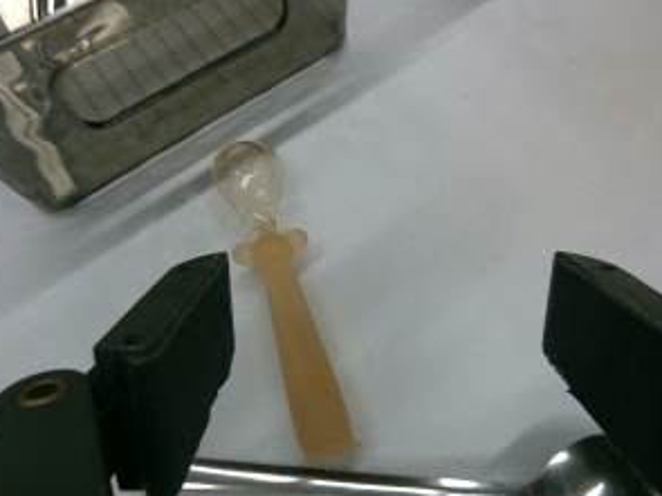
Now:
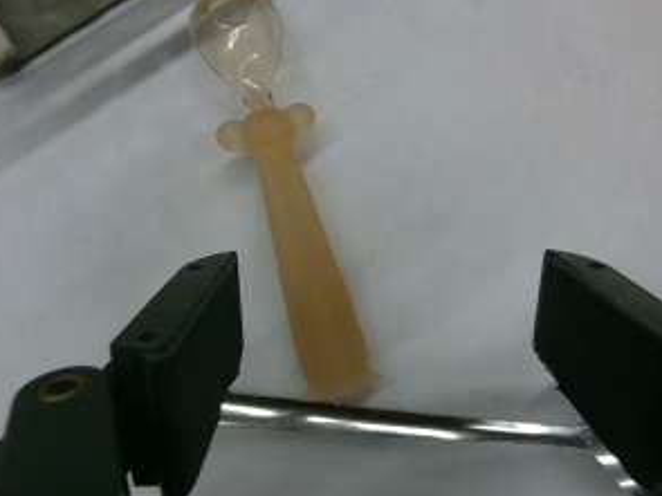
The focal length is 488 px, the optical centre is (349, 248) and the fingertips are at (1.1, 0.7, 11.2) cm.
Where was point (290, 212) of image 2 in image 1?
[288, 311]
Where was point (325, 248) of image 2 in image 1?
[316, 339]
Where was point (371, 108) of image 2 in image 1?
[351, 231]
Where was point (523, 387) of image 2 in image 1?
[482, 454]
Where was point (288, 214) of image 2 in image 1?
[287, 312]
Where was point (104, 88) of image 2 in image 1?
[143, 216]
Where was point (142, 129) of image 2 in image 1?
[172, 247]
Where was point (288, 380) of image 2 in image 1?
[286, 451]
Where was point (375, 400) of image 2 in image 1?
[360, 466]
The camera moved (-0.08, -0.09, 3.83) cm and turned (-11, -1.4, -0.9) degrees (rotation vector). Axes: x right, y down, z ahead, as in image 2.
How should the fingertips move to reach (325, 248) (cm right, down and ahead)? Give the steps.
In image 1: (316, 339)
Lens distortion: small
With the camera's turn undone = (316, 339) rotated by (11, 1.4, 0.9) degrees = (328, 244)
Parallax in y = 244 - 248 = -4 px, too small to triangulate
Depth by eye ≈ 13.0 cm
Right of the camera = (x - centre x) * depth / focal length = (325 - 349) * 13.0 / 488 = -0.6 cm
Down from the camera = (y - centre y) * depth / focal length = (248 - 248) * 13.0 / 488 = 0.0 cm
From the fingertips = (right, down, depth) - fingertips = (-0.6, 0.0, 13.0) - (1.1, 0.7, 11.2) = (-1.7, -0.7, 1.8) cm
Between the fingers? no
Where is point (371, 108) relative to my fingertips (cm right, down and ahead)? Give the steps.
In image 1: (351, 231)
Lens distortion: small
With the camera's turn undone = (351, 231) rotated by (11, 1.4, 0.9) degrees = (364, 135)
Parallax in y = 135 - 108 = 27 px
Pixels from centre = 135 - 248 = -113 px
Depth = (focal length * move down - pixels from centre * move ahead) / parallax = (488 * (-0.09) - (-113) * 3.83) / 27 = (-43.92 - (-432.79)) / 27 = 388.87 / 27 = 14.4 cm
Right of the camera = (x - centre x) * depth / focal length = (371 - 349) * 14.4 / 488 = 0.6 cm
Down from the camera = (y - centre y) * depth / focal length = (108 - 248) * 14.4 / 488 = -4.1 cm
From the fingertips = (right, down, depth) - fingertips = (0.6, -4.1, 14.4) - (1.1, 0.7, 11.2) = (-0.5, -4.8, 3.2) cm
Between the fingers? no
